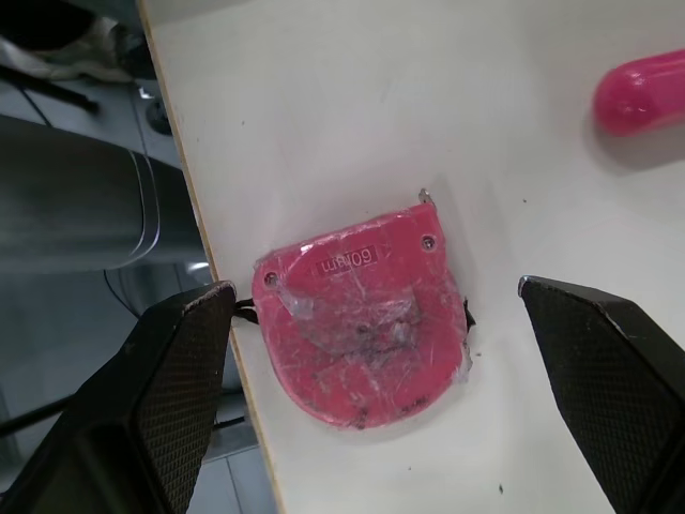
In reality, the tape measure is 0.056 m wide.
